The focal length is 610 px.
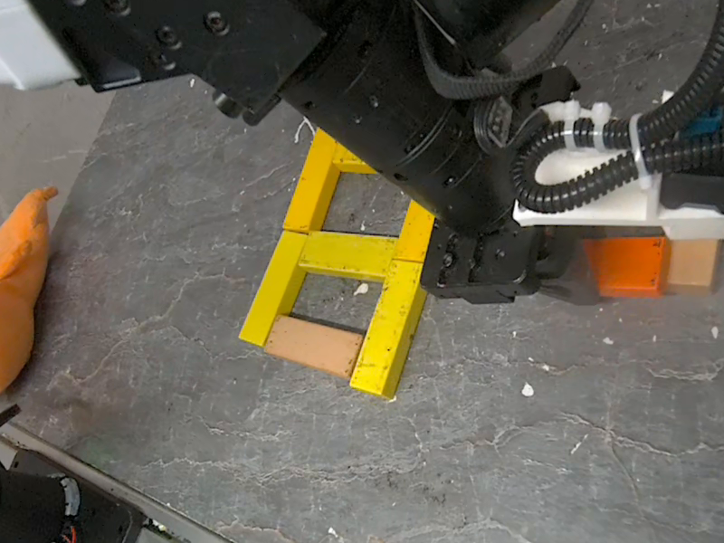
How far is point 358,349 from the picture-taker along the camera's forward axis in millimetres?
430

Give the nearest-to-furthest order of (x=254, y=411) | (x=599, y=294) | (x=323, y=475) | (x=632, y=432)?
(x=632, y=432) < (x=599, y=294) < (x=323, y=475) < (x=254, y=411)

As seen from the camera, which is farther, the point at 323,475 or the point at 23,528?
the point at 23,528

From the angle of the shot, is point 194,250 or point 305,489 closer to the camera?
point 305,489

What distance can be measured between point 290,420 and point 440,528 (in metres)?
0.150

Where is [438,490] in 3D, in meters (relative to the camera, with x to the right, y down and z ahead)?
(0.048, 0.127, 0.362)

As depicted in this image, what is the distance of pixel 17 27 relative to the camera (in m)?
0.188

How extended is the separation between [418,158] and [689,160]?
10.1 centimetres

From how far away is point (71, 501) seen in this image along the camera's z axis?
1.804 feet

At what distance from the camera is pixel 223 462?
48.2 centimetres

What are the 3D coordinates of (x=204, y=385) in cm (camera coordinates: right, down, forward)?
(-12.3, 9.1, 53.1)

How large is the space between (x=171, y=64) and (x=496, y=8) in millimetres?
95

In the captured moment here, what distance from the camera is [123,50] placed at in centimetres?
19.2

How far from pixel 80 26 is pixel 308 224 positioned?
0.325m

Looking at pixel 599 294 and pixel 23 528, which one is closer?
pixel 599 294

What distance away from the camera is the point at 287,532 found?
42.0 centimetres

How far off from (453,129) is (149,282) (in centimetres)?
46.0

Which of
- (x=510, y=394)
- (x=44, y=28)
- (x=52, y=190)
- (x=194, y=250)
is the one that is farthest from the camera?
(x=52, y=190)

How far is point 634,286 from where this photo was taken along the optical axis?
12.63 inches

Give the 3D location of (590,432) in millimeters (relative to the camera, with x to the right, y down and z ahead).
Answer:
(129, 84, 317)

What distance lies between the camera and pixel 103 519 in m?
0.526

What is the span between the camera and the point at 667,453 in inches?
11.30

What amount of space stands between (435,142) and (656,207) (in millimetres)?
89
